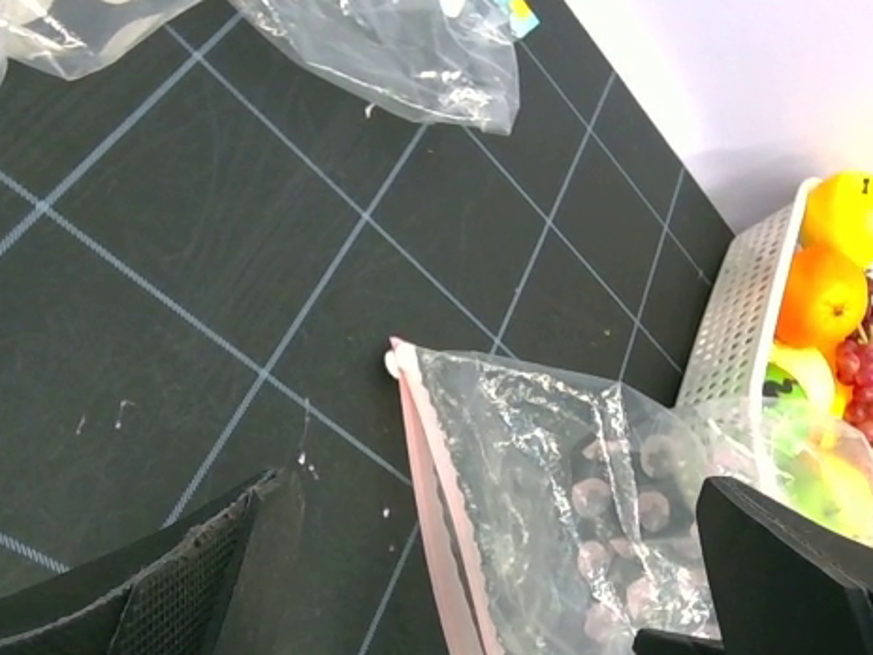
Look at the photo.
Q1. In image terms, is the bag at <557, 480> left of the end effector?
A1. No

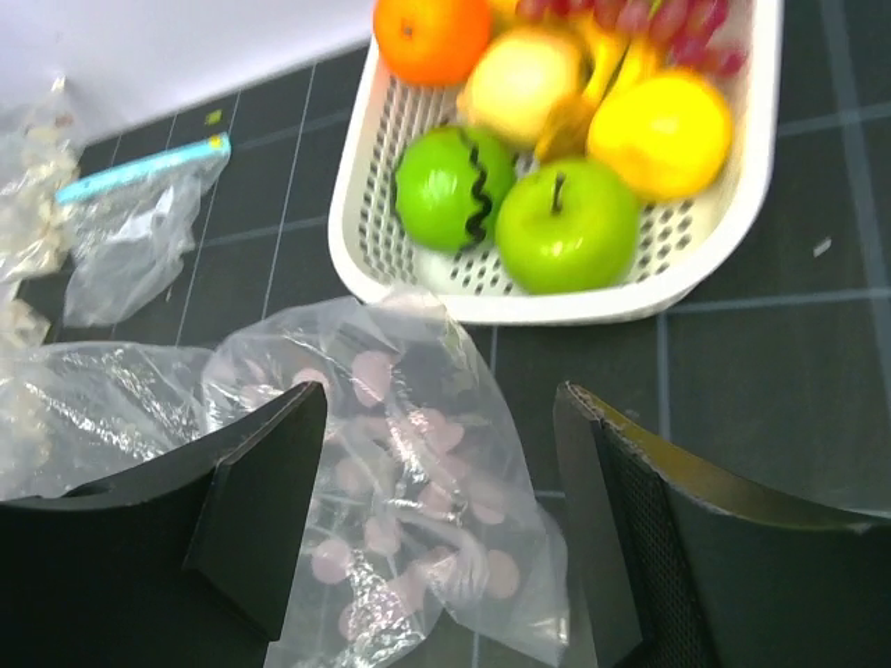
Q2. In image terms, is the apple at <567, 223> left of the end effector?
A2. No

